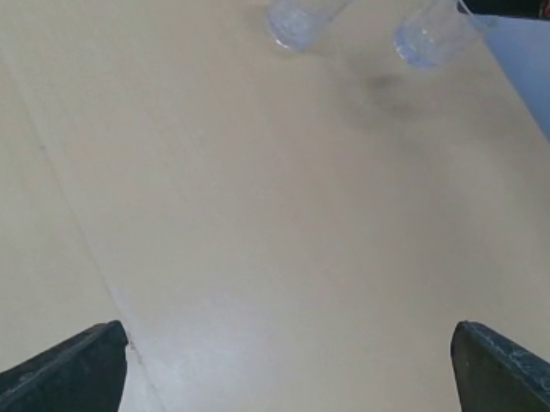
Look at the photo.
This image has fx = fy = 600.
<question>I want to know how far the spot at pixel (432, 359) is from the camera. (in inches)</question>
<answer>18.2</answer>
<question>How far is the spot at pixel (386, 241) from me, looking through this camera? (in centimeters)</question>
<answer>50.5</answer>
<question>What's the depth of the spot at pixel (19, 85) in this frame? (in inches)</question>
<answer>16.2</answer>
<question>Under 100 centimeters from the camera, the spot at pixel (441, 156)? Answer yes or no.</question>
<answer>Yes.</answer>
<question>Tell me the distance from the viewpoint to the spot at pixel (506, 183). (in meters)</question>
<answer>0.644</answer>
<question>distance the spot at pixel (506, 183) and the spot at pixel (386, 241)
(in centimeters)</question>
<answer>21.7</answer>
